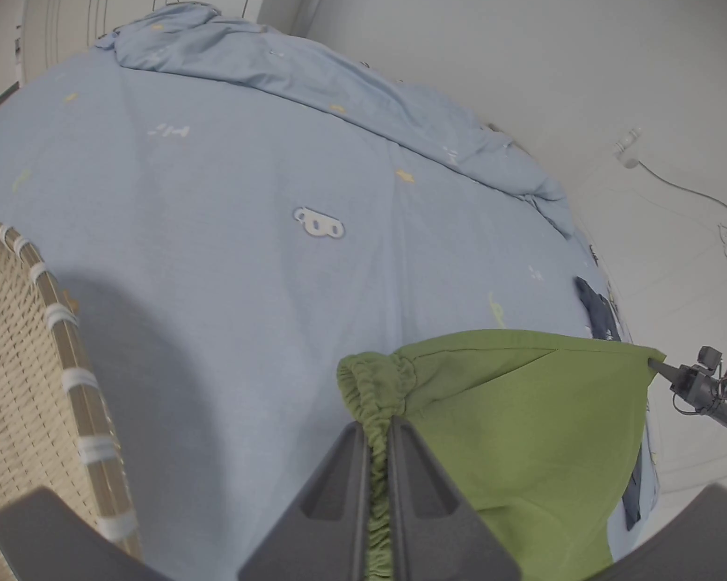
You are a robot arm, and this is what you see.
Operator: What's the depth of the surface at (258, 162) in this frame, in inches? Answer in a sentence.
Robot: Relative to the camera, the surface at (258, 162) sits at a depth of 9.3 in.
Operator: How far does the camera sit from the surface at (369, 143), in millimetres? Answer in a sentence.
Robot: The camera is separated from the surface at (369, 143) by 357 mm.
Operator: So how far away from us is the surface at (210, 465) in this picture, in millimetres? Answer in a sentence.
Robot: From where the picture was taken, the surface at (210, 465) is about 108 mm away.
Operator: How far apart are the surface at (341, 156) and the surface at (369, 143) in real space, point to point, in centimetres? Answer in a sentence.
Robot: The actual distance between the surface at (341, 156) and the surface at (369, 143) is close to 8.4 cm.
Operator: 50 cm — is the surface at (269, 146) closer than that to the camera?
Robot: Yes
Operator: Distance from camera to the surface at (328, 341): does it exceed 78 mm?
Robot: Yes
